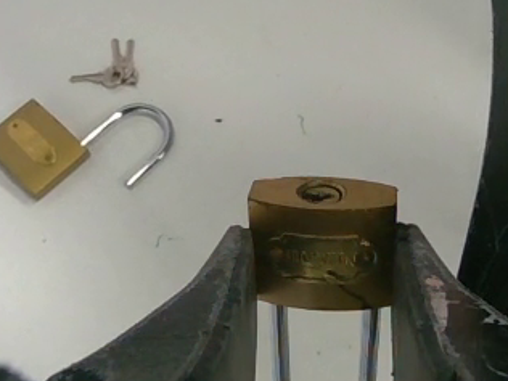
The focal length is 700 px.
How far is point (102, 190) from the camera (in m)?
0.509
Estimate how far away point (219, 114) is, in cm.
53.8
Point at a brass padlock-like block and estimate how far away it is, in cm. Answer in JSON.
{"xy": [323, 219], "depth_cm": 13.6}
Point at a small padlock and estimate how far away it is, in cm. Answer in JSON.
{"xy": [29, 143], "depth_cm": 50.9}
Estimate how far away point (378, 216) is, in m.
0.137
